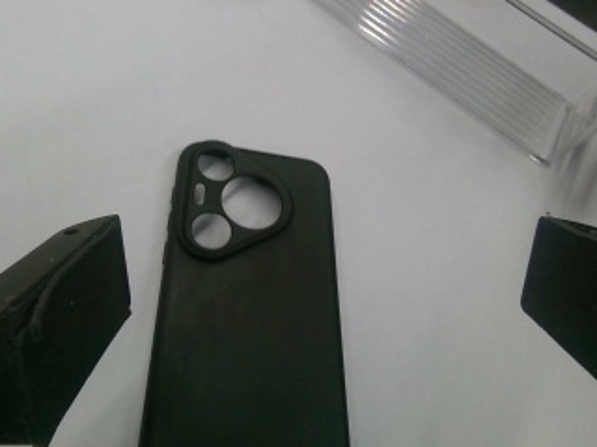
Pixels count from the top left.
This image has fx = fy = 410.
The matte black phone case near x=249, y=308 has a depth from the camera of 16.7cm.
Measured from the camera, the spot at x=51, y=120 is 19.0cm away.
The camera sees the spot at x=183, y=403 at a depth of 14.4cm.
